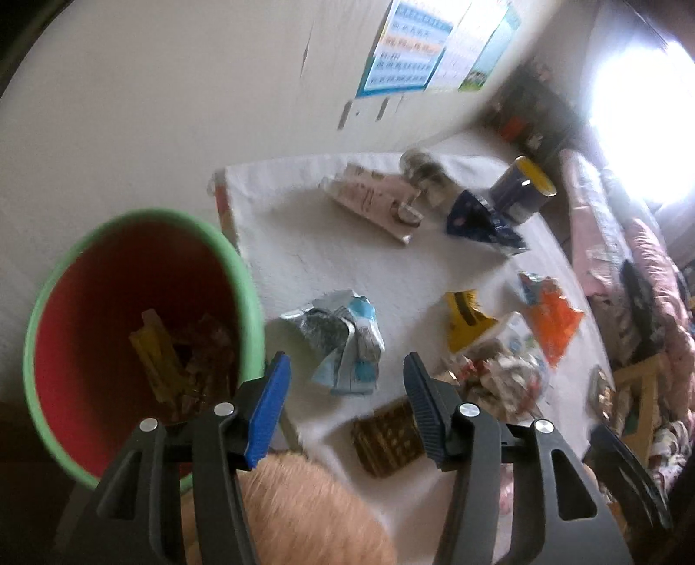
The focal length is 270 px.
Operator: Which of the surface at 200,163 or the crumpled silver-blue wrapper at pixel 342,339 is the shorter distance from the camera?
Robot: The crumpled silver-blue wrapper at pixel 342,339 sits closer.
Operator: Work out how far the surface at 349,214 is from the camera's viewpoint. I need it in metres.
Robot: Estimated at 0.27 metres.
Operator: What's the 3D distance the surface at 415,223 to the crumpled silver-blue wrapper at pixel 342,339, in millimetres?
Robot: About 154 millimetres, straight-line.
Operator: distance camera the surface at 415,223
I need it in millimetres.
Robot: The depth is 265 millimetres.
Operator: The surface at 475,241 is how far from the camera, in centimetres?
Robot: The camera is 31 centimetres from the surface at 475,241.
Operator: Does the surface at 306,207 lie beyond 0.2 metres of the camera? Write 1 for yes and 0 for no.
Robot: 1
